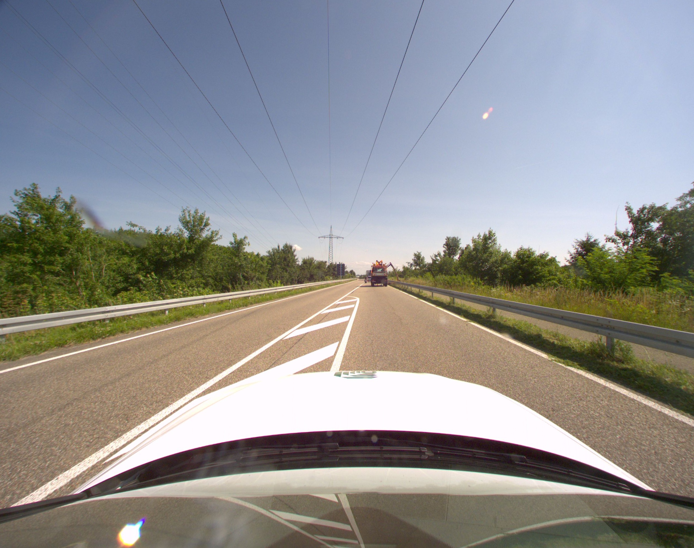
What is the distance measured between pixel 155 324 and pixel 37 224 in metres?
7.36

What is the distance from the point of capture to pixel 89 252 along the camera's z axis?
13716mm

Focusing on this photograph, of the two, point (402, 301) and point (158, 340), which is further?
point (402, 301)

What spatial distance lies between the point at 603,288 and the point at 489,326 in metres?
7.61

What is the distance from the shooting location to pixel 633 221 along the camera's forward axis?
15.3 m

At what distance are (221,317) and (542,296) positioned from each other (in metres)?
12.9

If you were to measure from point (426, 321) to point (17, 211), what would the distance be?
680 inches

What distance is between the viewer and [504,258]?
88.9 feet

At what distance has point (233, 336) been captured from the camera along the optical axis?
21.7 feet

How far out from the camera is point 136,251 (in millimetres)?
15918

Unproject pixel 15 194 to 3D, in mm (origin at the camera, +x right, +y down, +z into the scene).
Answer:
(-12533, -2864, 9664)

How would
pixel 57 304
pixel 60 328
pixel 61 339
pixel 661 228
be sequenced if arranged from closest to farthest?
pixel 61 339, pixel 60 328, pixel 57 304, pixel 661 228

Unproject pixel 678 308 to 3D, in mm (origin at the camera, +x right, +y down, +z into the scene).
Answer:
(7795, 853, 6199)

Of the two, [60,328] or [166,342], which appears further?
[60,328]

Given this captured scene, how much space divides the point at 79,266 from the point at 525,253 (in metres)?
32.2

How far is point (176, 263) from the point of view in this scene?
17441mm

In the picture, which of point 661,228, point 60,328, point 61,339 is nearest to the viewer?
point 61,339

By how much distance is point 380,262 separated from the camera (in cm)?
3881

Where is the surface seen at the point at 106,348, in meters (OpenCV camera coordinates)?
(-5.32, 1.63, 5.64)

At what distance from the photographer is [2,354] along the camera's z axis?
190 inches

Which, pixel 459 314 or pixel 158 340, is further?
pixel 459 314

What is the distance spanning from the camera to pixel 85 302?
973 cm

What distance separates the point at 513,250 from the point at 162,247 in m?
30.5
